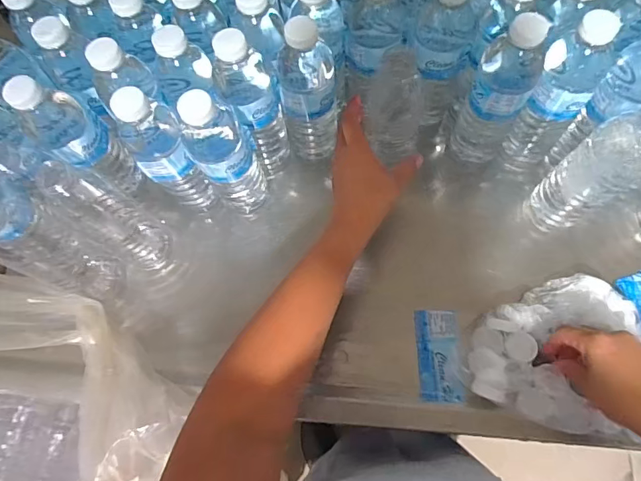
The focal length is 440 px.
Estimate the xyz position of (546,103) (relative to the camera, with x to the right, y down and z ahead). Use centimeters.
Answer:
(23.6, -14.3, 45.5)

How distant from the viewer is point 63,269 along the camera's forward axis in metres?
0.53

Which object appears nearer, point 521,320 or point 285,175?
point 521,320

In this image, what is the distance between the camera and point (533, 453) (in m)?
1.31

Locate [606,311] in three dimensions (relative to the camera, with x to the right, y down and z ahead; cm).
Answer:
(30.2, 7.4, 46.9)

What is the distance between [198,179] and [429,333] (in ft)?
1.04

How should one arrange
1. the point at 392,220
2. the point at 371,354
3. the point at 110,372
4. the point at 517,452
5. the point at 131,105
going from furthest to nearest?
1. the point at 517,452
2. the point at 392,220
3. the point at 371,354
4. the point at 110,372
5. the point at 131,105

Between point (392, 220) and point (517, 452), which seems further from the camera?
point (517, 452)

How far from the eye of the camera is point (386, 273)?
1.794ft

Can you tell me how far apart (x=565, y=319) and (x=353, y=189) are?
0.905 feet

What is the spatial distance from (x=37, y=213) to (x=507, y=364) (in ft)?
1.74

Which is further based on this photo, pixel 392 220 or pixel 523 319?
pixel 392 220

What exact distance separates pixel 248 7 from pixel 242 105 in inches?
3.71

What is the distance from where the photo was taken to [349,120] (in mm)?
458

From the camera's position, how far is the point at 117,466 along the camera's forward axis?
1.303ft

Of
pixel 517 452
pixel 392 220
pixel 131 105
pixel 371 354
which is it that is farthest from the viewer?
pixel 517 452

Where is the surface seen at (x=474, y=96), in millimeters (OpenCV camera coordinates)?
(164, -154, 464)

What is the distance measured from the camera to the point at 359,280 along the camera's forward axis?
545 mm

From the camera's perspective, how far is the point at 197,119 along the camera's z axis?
1.263ft

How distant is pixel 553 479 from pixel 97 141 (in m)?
1.44

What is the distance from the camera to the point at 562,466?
127.5 centimetres

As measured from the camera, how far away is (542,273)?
0.52 metres

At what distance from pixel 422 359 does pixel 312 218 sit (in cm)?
23.7
